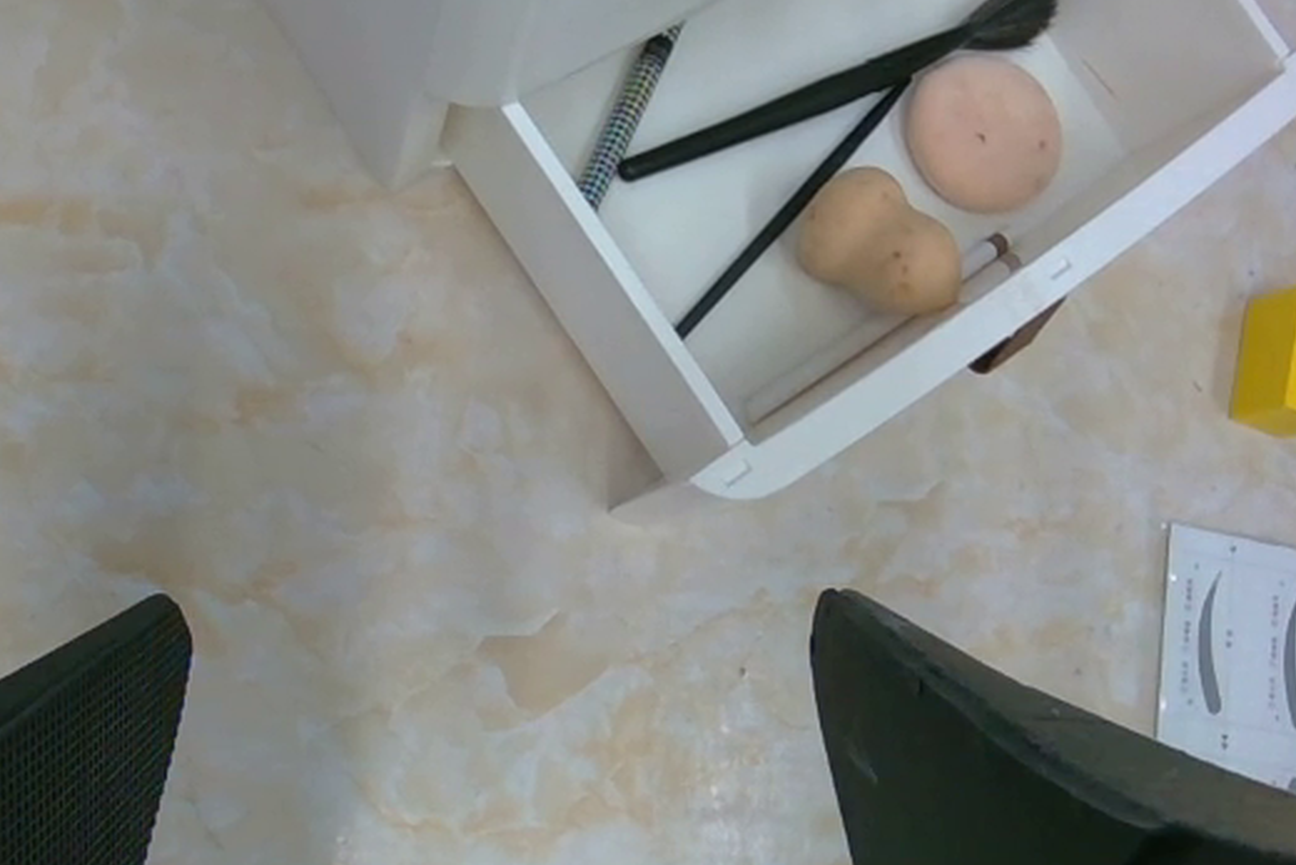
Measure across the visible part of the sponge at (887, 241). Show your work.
Real size ≈ 3.3 cm
Endpoints: (854, 295), (911, 204)
Apparent size = √((911 − 854)² + (295 − 204)²) = 107 px
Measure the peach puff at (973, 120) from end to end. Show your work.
Real size ≈ 6.0 cm
Endpoints: (937, 65), (1029, 204)
Apparent size = √((1029 − 937)² + (204 − 65)²) = 167 px
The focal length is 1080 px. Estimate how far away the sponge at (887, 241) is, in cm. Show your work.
Depth = focal length × real size ÷ apparent size = 1080 × 3.3 ÷ 107 = 33.3 cm
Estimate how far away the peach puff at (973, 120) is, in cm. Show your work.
Depth = focal length × real size ÷ apparent size = 1080 × 6.0 ÷ 167 = 38.8 cm
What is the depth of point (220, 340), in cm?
34.4
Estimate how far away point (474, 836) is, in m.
0.338
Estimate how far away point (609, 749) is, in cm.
34.9
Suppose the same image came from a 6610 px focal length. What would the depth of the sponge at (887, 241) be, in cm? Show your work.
Depth = focal length × real size ÷ apparent size = 6610 × 3.3 ÷ 107 = 203.9 cm
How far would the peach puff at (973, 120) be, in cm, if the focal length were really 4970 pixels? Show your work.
Depth = focal length × real size ÷ apparent size = 4970 × 6.0 ÷ 167 = 178.6 cm
